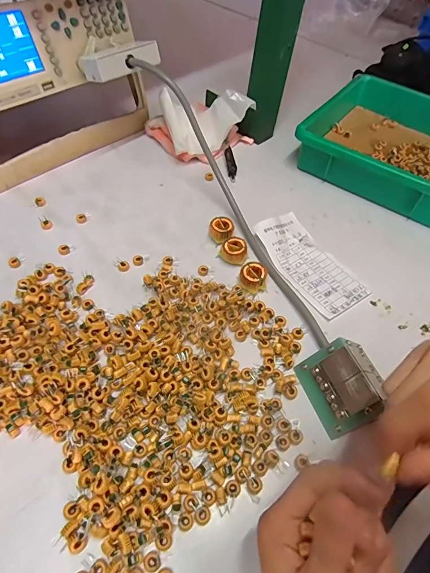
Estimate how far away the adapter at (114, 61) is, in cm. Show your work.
Edges: (81, 71), (158, 48)
Physical span ≈ 9.6 cm
Span in the image = √((158 − 81)² + (71 − 48)²) = 80 px
Focal length ≈ 350 px
Depth = focal length × physical span ÷ span in the image = 350 × 9.6 ÷ 80 = 42.0 cm
